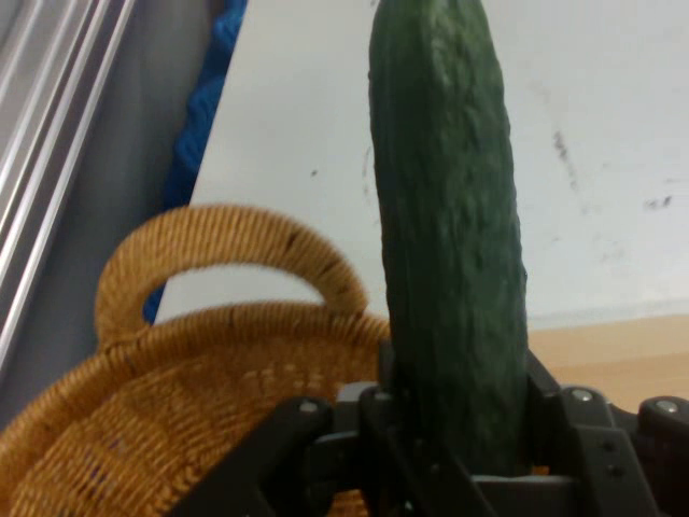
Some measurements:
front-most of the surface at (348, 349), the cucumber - The cucumber
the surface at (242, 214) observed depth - 23.6 centimetres
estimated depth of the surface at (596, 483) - 9.9 centimetres
